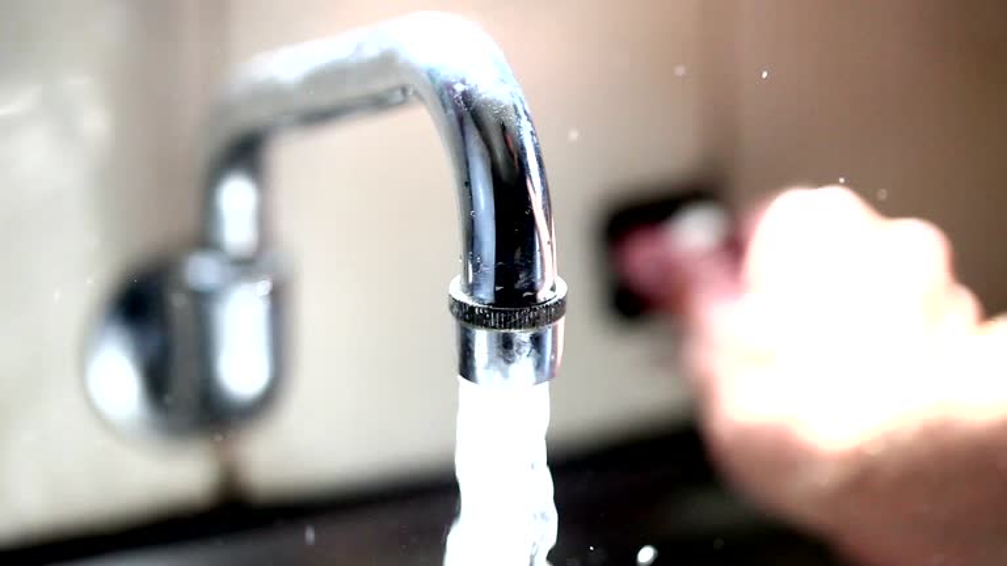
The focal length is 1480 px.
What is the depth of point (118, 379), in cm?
44.1
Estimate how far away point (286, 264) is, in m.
0.45
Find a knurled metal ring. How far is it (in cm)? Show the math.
Position in the image: (506, 313)
Edges: (449, 308), (565, 312)
Size in the image = √((565 - 449)² + (312 - 308)²) = 116 px
True size ≈ 2.4 cm
Distance from the camera = focal length × true size / size in the image = 1480 × 2.4 / 116 = 30.6 cm
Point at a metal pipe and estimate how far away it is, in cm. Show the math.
Position in the image: (476, 152)
Edges: (269, 53), (565, 288)
Size in the image = √((565 - 269)² + (288 - 53)²) = 378 px
True size ≈ 8.2 cm
Distance from the camera = focal length × true size / size in the image = 1480 × 8.2 / 378 = 32.1 cm
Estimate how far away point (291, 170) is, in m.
0.44
